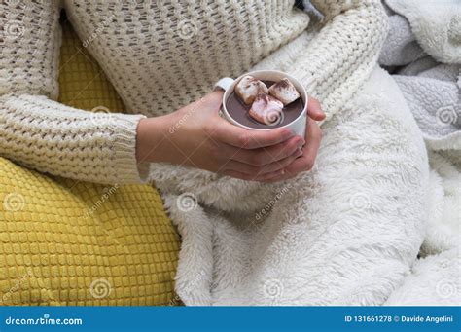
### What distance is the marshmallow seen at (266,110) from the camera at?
~1.054 m

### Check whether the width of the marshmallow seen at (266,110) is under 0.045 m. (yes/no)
yes

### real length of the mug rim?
~0.086 m

